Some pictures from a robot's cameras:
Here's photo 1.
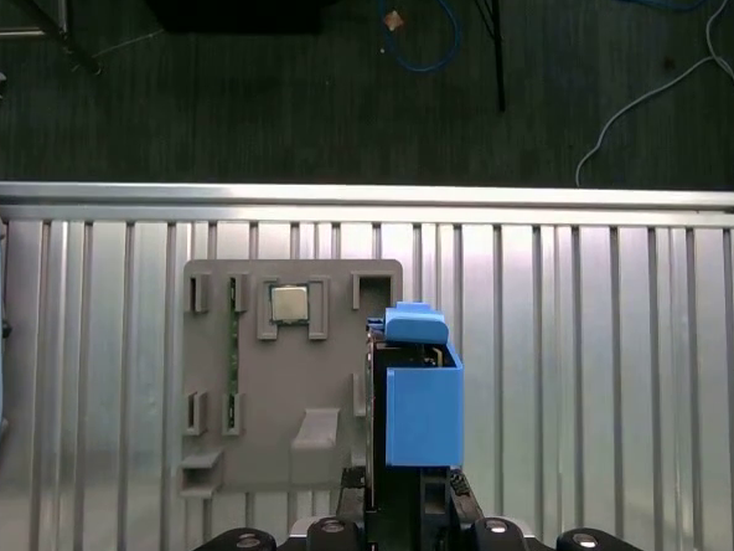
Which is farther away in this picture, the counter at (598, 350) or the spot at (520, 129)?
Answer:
The spot at (520, 129).
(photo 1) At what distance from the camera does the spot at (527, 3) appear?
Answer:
Roughly 4.5 feet.
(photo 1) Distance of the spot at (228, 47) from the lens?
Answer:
Roughly 4.4 feet.
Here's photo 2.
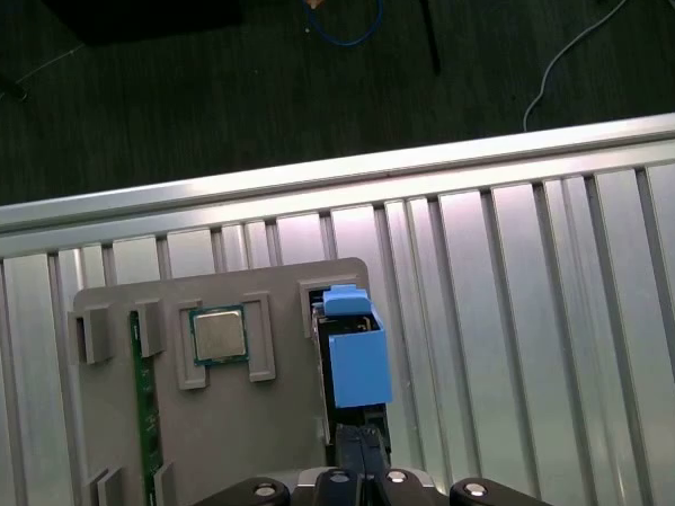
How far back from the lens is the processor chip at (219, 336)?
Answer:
Roughly 1.0 feet.
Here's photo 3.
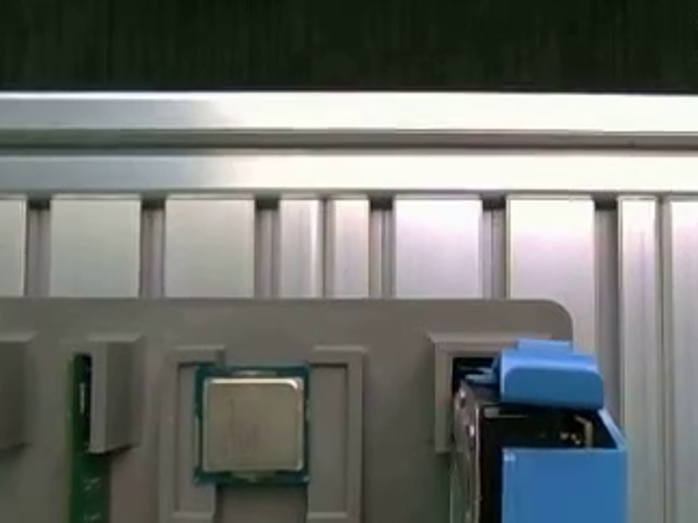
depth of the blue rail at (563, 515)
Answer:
Roughly 0.4 feet.
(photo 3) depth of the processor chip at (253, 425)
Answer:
Roughly 0.9 feet.
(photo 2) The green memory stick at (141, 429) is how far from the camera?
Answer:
Roughly 0.9 feet.
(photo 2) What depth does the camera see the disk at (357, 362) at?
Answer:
Roughly 0.5 feet.
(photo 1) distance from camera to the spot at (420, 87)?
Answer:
Roughly 4.4 feet.
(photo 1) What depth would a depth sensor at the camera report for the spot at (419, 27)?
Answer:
Roughly 4.4 feet.
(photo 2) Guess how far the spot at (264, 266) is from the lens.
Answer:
Roughly 1.0 feet.
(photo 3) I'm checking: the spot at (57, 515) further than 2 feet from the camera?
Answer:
No.
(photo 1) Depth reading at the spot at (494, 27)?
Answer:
Roughly 4.0 feet.
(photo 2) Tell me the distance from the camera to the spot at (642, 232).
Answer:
Roughly 1.1 feet.
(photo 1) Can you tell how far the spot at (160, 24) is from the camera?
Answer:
Roughly 4.3 feet.
